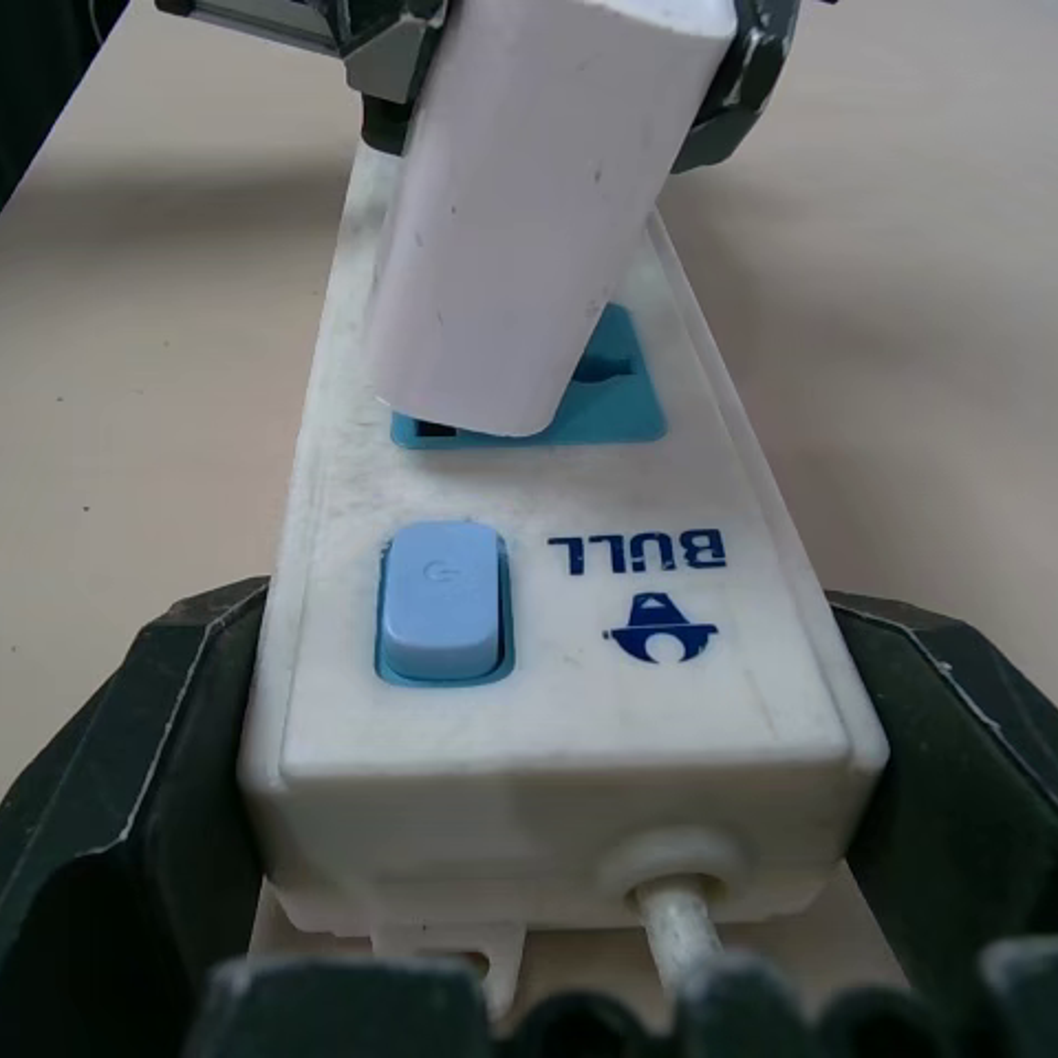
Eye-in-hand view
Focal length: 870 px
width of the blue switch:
0.5 inches.
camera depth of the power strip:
3.3 inches.
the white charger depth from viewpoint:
3.4 inches.
